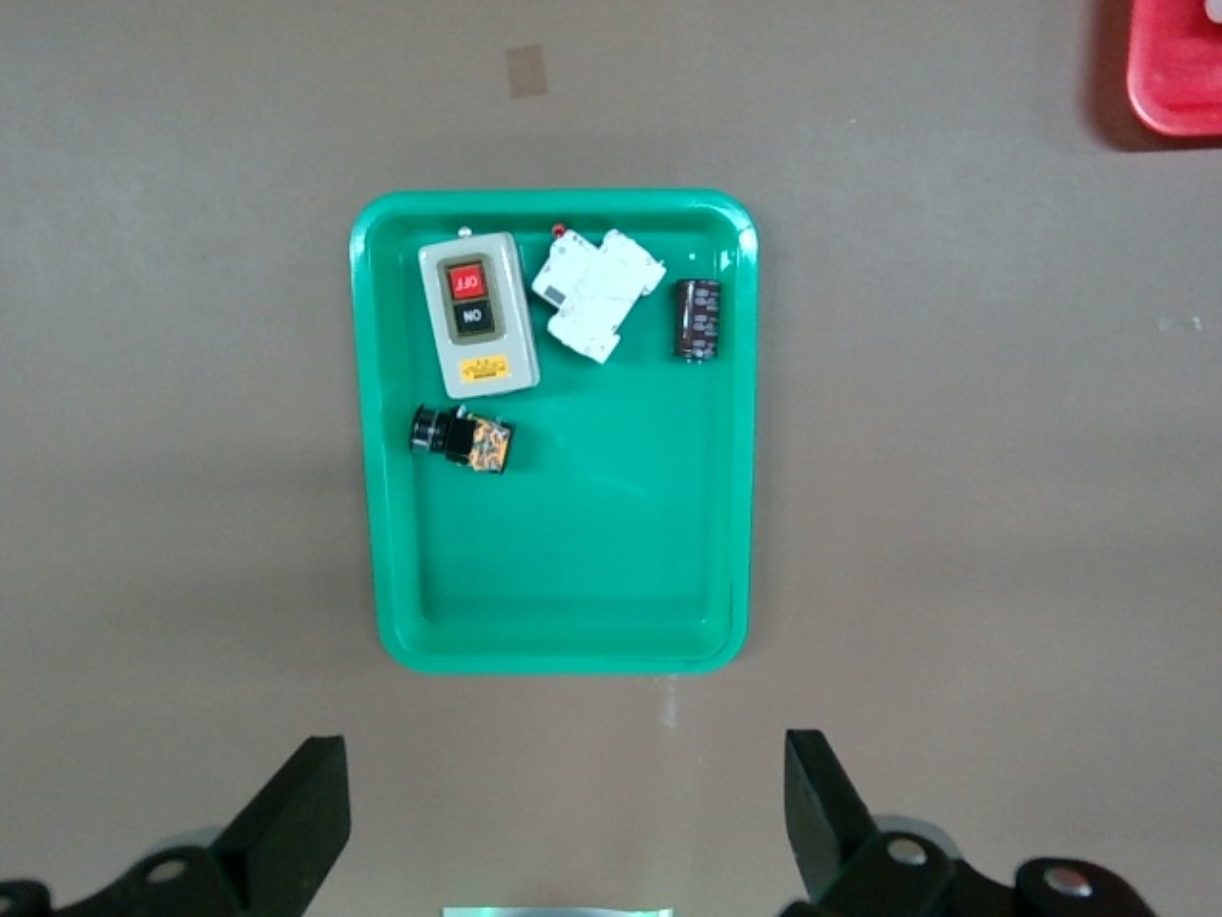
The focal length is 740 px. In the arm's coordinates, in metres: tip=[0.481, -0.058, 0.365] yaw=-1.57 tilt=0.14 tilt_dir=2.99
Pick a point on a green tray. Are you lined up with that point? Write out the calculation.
Green tray: at (600, 558)
Where the gripper would land: (613, 437)
Offset right in the image ≈ -0.011 m
Offset up in the image ≈ -0.090 m
Image right, in the arm's axes = (cos(yaw), sin(yaw)) = (cos(-1.57), sin(-1.57)) = (0.001, -1.000)
Image up, in the arm's axes = (-sin(yaw), cos(yaw)) = (1.000, 0.001)
Move = offset right × image right + offset up × image up = -0.011 × (0.001, -1.000) + (-0.090) × (1.000, 0.001) = (-0.090, 0.011) m
Goal = tip + move = (0.481, -0.058) + (-0.090, 0.011) = (0.391, -0.047) m
Length of the move = √((-0.090)² + 0.011²) = 0.091 m
Lined up (within 0.02 m)? 0.091 ≥ 0.02, so no
